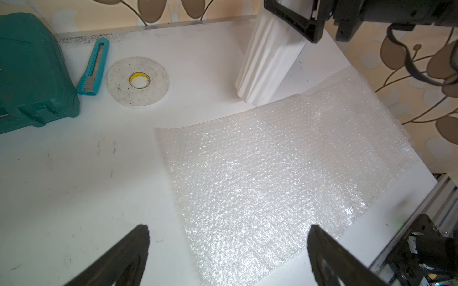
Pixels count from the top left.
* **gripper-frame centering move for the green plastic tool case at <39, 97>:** 29.3 cm left, 3.4 cm up.
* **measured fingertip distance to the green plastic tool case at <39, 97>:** 34.9 cm.
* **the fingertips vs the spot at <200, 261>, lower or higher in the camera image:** Higher.
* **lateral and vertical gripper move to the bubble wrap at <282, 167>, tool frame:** 12.5 cm right, 12.8 cm down.
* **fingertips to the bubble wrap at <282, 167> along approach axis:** 24.2 cm.
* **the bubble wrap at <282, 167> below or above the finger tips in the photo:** Above.
